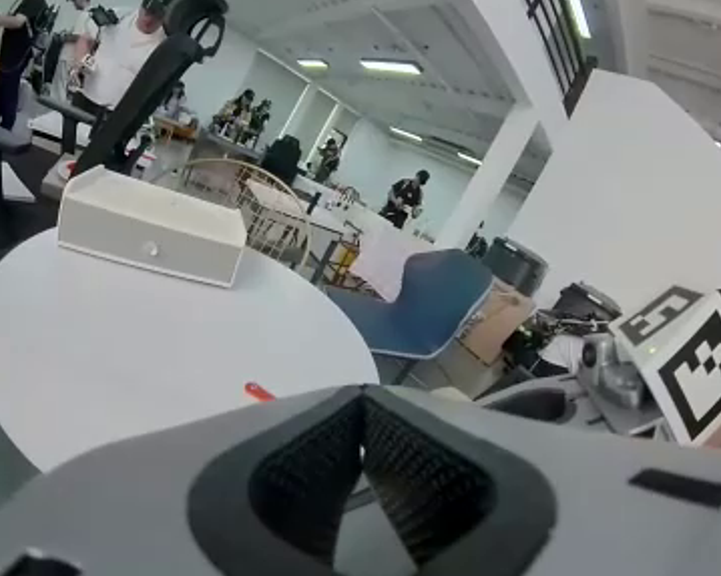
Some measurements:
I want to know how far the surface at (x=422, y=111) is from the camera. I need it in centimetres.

roughly 447.4 cm

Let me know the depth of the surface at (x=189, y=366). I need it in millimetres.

roughly 283 mm

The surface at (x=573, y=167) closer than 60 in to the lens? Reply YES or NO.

NO

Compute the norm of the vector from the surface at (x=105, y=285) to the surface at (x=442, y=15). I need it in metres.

roughly 3.248 m

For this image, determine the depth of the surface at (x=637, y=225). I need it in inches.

roughly 97.8 in

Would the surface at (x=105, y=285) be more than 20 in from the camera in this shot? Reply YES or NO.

NO

